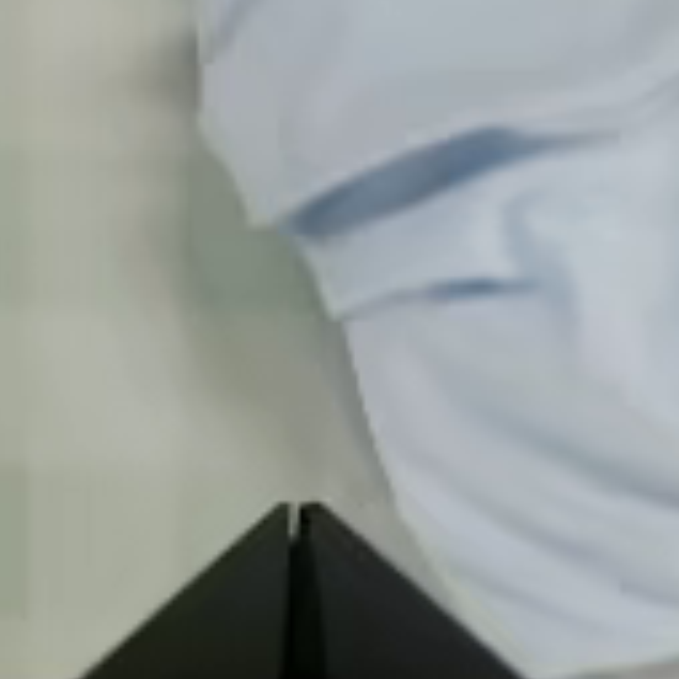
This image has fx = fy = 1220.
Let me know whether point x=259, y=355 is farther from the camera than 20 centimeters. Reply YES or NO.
YES
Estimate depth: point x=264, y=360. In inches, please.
The depth is 13.3 inches.
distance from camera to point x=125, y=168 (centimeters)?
Depth: 32.8 centimeters.
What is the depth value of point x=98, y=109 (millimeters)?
The camera is 325 millimeters from point x=98, y=109.
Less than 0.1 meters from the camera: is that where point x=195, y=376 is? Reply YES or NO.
NO
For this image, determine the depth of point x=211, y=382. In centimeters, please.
Its depth is about 33.8 centimeters.
